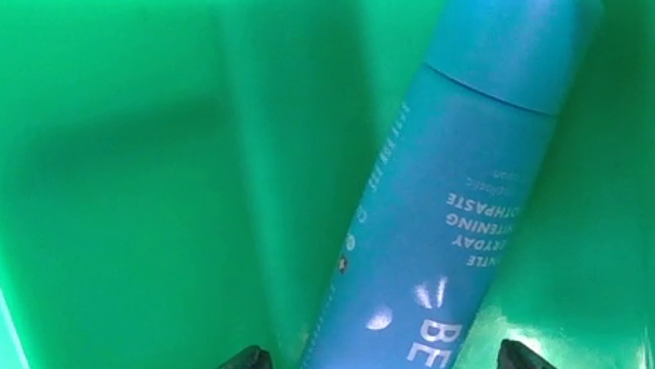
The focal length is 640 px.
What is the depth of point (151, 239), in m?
0.132
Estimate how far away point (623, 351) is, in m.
0.153
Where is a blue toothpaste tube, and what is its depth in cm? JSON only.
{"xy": [470, 132], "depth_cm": 11.1}
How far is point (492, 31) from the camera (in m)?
0.105
